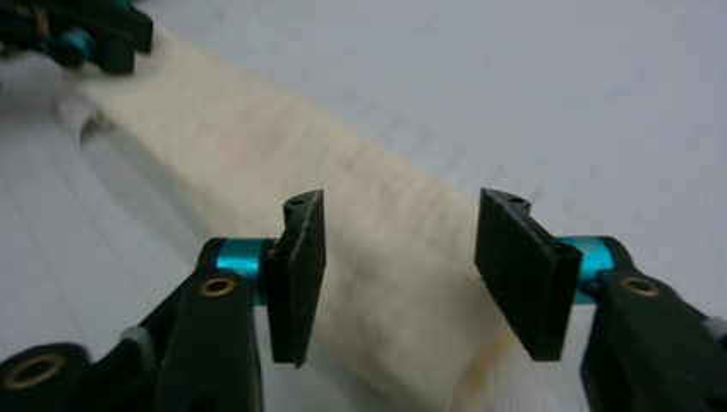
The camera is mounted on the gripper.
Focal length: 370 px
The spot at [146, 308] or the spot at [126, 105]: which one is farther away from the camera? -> I think the spot at [126, 105].
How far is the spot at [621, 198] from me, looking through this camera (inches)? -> 5.9 inches or so.
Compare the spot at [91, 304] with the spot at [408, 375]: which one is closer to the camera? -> The spot at [408, 375] is the nearer one.
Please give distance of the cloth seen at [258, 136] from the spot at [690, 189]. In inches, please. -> Best guess: 7.2 inches.
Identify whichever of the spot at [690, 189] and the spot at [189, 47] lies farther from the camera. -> The spot at [189, 47] is deeper.
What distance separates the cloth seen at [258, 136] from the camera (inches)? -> Around 6.7 inches.
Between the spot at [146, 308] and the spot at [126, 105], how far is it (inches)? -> I get 4.8 inches.
